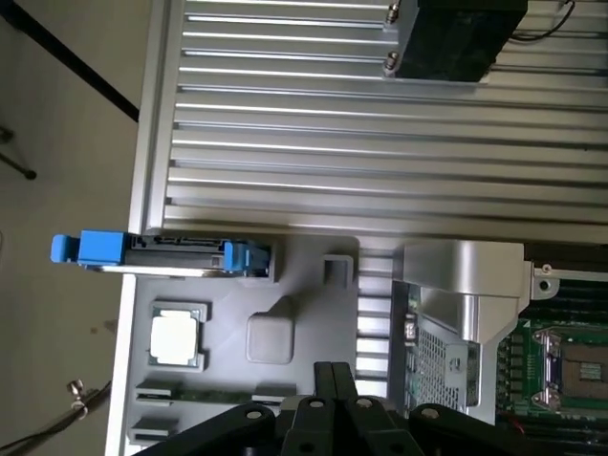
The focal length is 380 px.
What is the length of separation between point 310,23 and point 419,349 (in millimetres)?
342

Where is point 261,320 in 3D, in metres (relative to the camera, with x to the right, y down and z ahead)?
(-0.026, 0.057, 0.230)

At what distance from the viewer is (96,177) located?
4.157 ft

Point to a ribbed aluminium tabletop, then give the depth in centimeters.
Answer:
(380, 141), 38.5 centimeters

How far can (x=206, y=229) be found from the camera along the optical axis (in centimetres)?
38.2

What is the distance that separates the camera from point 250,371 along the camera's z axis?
14.22 inches

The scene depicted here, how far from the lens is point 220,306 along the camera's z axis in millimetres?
368

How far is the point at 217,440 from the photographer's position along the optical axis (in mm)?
90

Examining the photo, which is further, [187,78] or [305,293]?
[187,78]

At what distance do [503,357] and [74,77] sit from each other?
5.015 feet

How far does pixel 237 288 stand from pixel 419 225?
0.191 meters

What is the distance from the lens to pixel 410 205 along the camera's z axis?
1.240ft

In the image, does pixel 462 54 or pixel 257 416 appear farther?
pixel 462 54

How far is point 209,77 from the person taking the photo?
39.9 centimetres

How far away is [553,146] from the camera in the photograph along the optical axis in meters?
0.382

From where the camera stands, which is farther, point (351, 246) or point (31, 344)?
point (31, 344)

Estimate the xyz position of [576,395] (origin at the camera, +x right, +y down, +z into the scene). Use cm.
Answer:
(24.6, 15.1, 33.4)

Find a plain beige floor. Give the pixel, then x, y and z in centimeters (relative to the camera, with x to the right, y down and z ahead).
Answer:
[56, 314], at (-81.7, 28.5, 122.6)

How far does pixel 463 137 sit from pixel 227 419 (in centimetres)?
36.8
